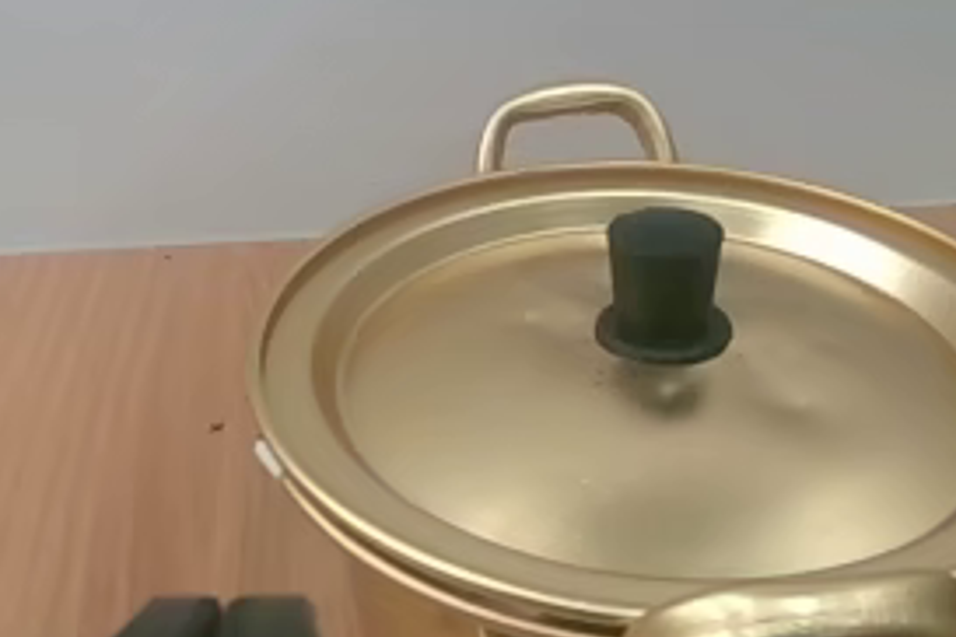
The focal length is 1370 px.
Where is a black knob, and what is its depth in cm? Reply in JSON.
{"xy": [663, 253], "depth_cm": 26.8}
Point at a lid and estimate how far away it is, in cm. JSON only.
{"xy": [572, 425], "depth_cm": 26.5}
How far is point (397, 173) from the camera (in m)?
0.488
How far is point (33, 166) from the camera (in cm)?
48.3
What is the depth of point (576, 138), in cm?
48.3
